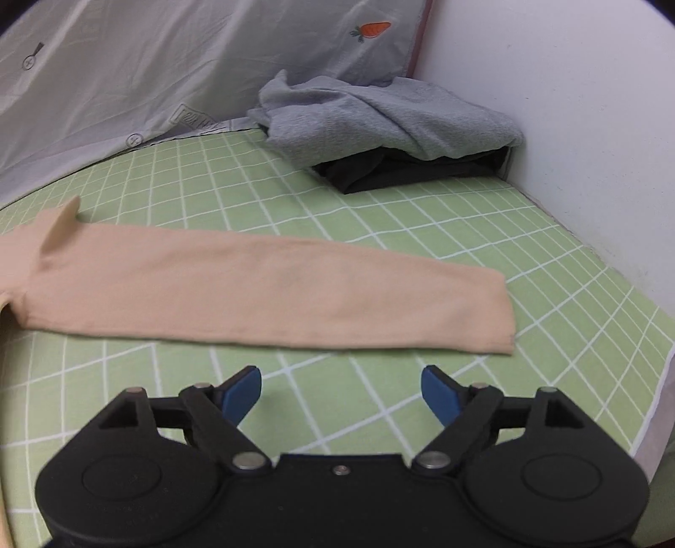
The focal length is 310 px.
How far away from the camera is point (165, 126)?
1.325 feet

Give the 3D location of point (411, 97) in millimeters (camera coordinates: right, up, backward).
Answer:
(95, 278, -381)

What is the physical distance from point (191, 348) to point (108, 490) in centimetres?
14.8

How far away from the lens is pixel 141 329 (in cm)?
17.8

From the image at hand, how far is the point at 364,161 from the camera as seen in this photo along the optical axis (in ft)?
1.012

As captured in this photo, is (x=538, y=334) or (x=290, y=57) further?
(x=290, y=57)

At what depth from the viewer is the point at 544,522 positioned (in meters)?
0.033

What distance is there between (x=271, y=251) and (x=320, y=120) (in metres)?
0.135

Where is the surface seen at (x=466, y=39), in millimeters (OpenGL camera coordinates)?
(205, 427, -373)

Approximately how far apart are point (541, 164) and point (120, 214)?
1.765 ft

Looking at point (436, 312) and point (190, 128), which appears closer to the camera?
point (436, 312)

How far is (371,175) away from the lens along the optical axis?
0.325 metres

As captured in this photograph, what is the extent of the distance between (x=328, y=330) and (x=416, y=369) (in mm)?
60

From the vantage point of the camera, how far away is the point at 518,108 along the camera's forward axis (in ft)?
1.164

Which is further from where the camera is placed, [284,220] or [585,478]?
[284,220]

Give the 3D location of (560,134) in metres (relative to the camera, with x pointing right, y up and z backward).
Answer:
(0.291, 0.213, -0.311)

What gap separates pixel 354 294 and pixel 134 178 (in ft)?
1.103

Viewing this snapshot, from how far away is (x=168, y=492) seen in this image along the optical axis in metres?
0.041

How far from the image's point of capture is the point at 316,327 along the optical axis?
0.646 feet

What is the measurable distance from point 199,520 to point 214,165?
401 millimetres

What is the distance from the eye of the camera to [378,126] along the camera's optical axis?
280 mm

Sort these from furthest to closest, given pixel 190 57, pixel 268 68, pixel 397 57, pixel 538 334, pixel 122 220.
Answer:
pixel 397 57, pixel 268 68, pixel 190 57, pixel 122 220, pixel 538 334

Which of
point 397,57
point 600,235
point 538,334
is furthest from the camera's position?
point 397,57
